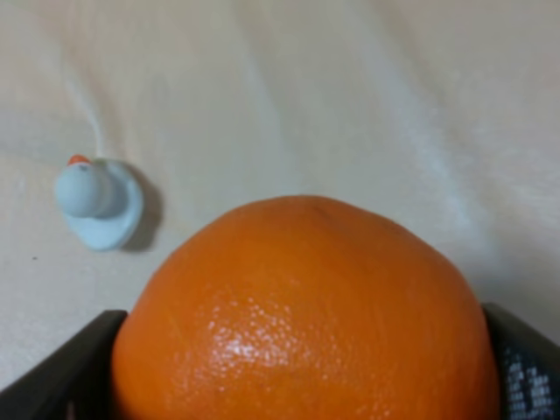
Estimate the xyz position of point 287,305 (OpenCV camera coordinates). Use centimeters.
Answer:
(0.1, 1.4, 8.0)

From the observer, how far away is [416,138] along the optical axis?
0.921ft

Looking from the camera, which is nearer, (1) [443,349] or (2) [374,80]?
(1) [443,349]

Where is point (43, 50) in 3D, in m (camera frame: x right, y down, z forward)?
(-0.131, -0.088, 0.297)

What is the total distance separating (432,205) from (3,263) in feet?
0.82

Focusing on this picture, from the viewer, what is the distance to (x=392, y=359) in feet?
0.26

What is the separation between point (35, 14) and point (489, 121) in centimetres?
24.9

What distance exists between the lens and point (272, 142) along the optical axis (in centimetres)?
29.0

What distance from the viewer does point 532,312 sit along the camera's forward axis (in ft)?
0.95

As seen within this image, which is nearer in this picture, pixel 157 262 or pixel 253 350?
pixel 253 350

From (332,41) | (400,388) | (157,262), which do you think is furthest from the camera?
(157,262)

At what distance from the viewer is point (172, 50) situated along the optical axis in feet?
0.95

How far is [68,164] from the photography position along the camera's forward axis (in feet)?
0.90

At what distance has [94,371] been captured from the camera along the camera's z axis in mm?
88

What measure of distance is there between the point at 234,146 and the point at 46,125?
0.11 m

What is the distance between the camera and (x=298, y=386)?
7.5cm

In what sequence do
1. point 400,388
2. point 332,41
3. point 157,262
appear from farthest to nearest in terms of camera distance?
point 157,262 → point 332,41 → point 400,388

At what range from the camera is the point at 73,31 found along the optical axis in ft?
0.96

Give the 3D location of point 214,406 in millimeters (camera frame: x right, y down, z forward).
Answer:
(-10, 28, 77)

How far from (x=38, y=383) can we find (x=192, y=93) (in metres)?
0.23

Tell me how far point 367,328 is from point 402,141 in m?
0.22

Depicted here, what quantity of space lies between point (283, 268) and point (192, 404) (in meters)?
0.02

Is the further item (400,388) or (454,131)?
(454,131)
